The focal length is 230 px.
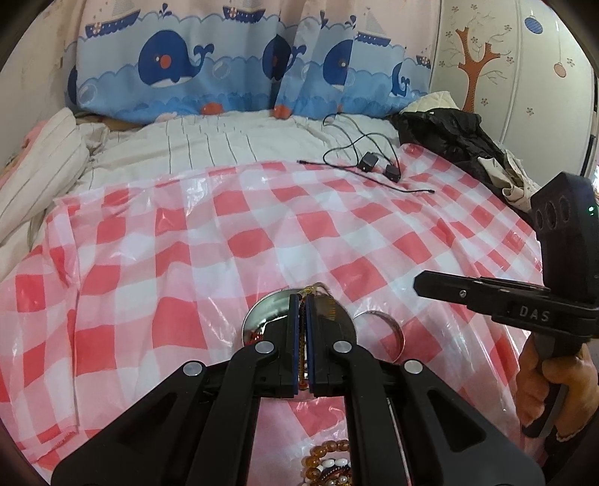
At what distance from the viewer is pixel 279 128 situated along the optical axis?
0.684m

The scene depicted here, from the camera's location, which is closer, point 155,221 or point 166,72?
point 155,221

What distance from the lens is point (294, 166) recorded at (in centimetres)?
50.8

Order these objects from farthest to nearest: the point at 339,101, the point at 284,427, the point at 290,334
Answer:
1. the point at 339,101
2. the point at 284,427
3. the point at 290,334

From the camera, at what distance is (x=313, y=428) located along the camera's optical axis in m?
0.149

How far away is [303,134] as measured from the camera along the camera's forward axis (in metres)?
0.675

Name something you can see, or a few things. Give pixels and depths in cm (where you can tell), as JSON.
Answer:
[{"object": "dark jacket", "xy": [449, 138], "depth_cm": 58.5}, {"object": "silver bangle", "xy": [389, 329]}, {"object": "round metal tin", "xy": [262, 310], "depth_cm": 20.0}, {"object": "whale-print curtain", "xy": [180, 64], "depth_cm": 55.2}]

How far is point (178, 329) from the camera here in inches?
6.97

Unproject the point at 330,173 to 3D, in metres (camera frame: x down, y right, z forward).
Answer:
(-0.160, 0.072, 0.505)

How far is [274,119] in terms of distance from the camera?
734mm

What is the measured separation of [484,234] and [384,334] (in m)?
0.392

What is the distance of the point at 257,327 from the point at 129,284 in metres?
0.170

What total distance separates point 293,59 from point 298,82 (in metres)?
0.097

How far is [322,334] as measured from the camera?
8.8 cm

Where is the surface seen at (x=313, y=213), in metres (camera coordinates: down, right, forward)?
(-0.048, 0.024, 0.366)

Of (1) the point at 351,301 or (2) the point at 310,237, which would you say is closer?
(1) the point at 351,301

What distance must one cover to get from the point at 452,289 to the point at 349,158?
58.3 cm

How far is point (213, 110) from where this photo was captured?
73.2 cm
